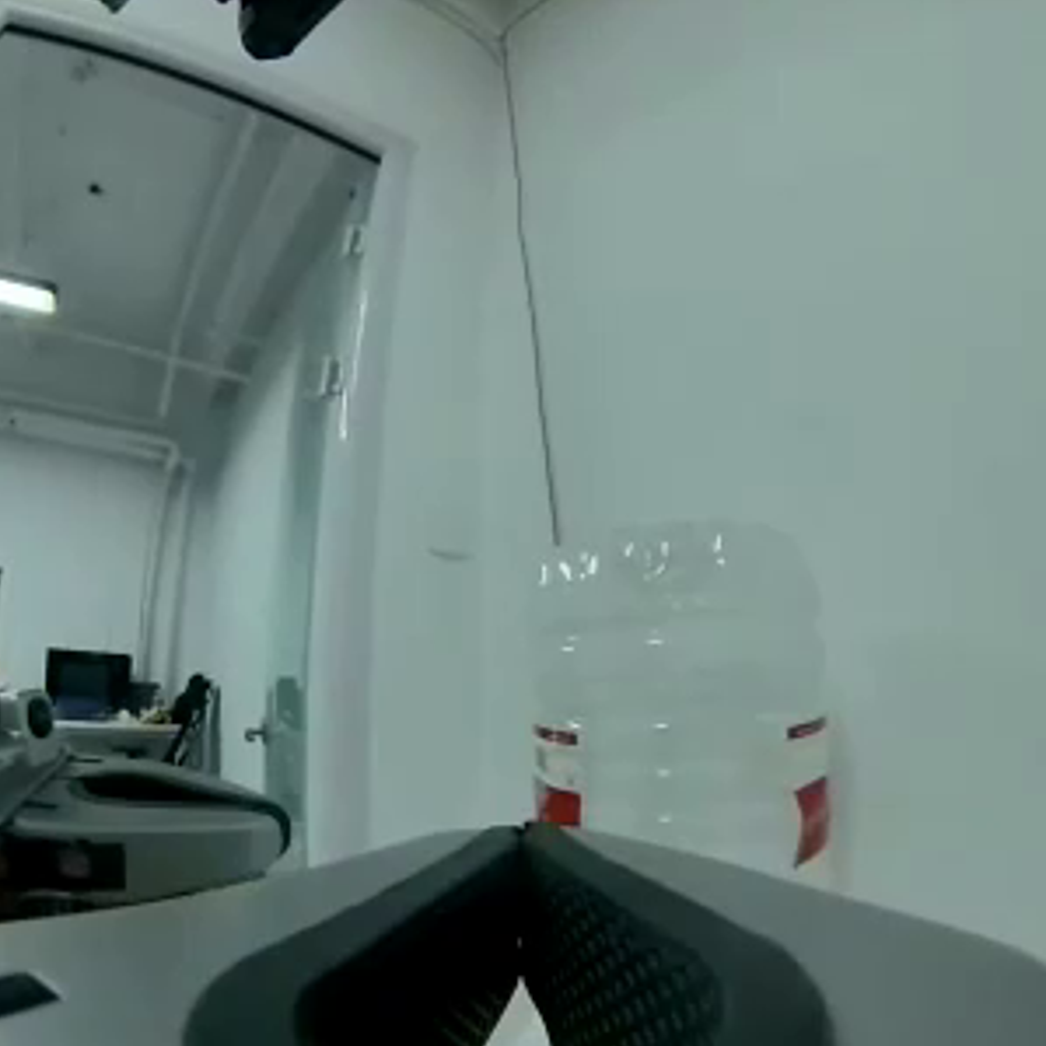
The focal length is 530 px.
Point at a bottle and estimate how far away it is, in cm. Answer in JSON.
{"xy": [683, 694], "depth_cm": 33.5}
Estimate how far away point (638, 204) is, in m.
0.78
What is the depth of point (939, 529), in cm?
43.9
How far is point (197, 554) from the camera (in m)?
3.66
